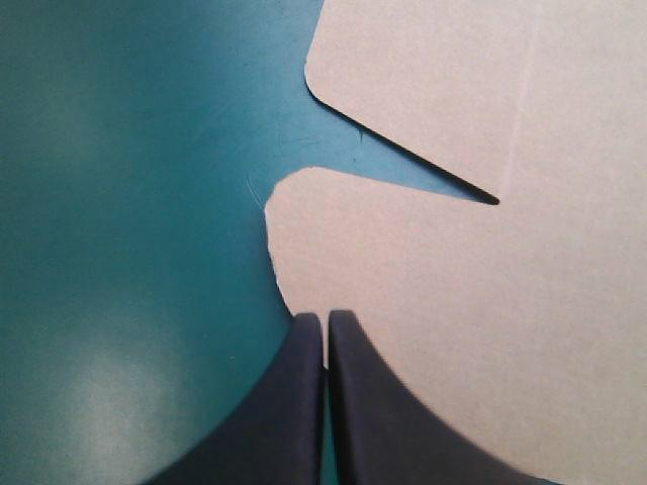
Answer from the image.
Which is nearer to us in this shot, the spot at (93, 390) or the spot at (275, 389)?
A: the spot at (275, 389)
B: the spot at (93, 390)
A
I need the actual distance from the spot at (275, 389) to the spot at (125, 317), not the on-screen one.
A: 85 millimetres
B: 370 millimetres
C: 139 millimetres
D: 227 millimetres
C
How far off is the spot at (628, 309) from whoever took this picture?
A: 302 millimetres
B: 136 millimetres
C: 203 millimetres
C
